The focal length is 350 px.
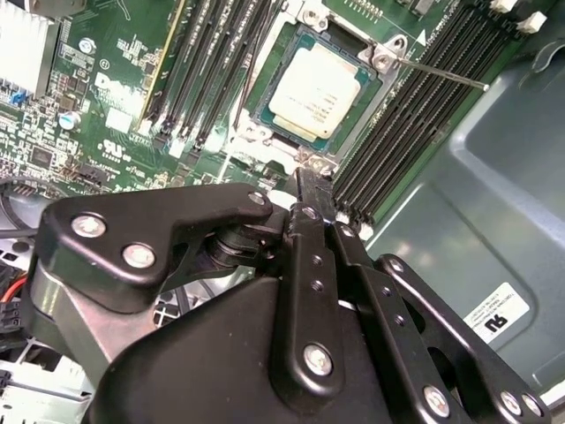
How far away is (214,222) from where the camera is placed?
0.10m

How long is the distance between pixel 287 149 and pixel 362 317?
0.14m

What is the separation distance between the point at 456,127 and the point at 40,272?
22.9 centimetres

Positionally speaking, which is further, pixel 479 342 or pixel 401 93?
pixel 401 93

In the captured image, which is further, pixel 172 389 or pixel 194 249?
pixel 194 249

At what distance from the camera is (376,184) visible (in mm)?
235

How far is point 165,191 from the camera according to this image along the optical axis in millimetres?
93

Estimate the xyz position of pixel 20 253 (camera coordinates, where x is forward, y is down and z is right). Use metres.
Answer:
(0.261, 0.033, -0.197)

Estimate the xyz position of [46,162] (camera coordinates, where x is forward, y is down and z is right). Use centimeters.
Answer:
(21.8, -3.0, -14.8)

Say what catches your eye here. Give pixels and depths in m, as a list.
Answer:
- thin locking lever (441, 74): 0.156 m
- cpu (320, 91): 0.197 m

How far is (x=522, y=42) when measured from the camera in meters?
0.20

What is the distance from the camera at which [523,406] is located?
82 millimetres

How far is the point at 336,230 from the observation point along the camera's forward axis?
0.13 meters

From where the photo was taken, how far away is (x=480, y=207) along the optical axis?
18.0 cm

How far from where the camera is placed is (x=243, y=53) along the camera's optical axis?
19.1 centimetres

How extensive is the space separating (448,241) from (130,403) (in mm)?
183

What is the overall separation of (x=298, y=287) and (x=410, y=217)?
0.559 feet
